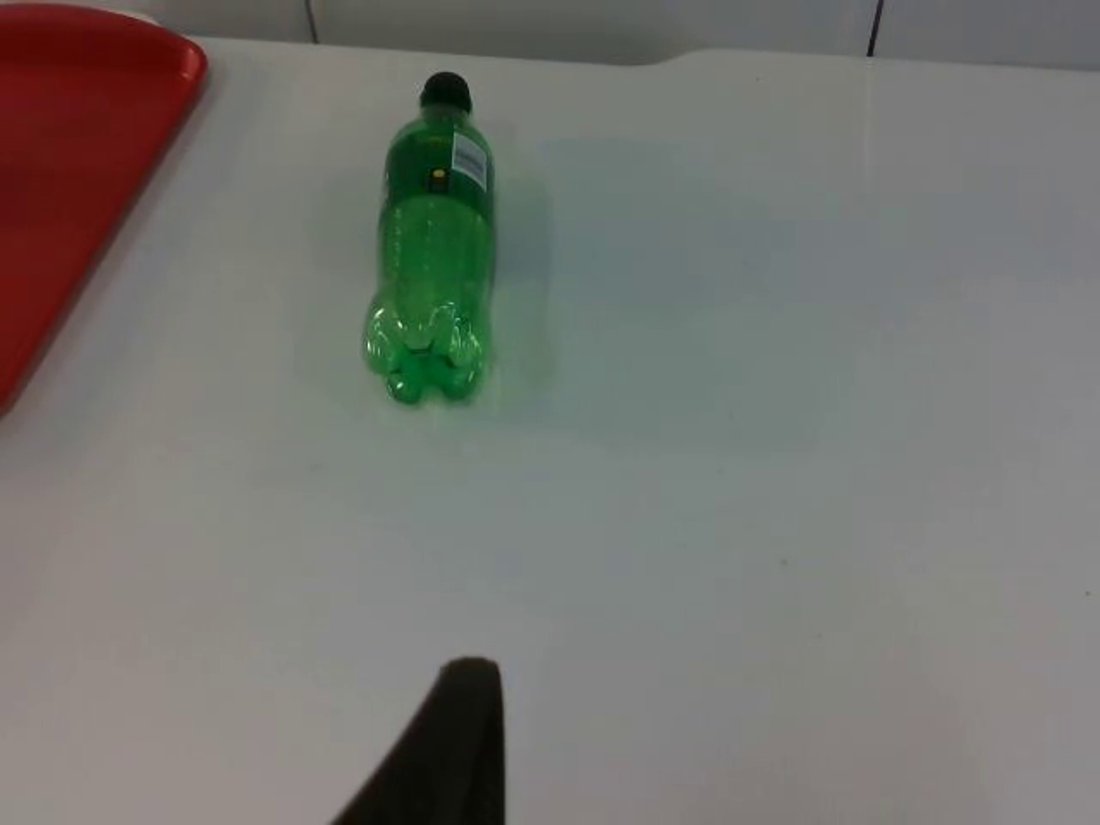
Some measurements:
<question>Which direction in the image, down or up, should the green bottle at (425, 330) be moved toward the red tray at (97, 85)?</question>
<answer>up</answer>
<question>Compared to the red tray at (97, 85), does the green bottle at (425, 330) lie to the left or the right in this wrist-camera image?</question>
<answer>right</answer>
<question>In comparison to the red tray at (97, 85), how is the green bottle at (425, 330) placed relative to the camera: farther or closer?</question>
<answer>closer</answer>
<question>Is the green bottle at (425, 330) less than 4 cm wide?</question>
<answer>Nope</answer>
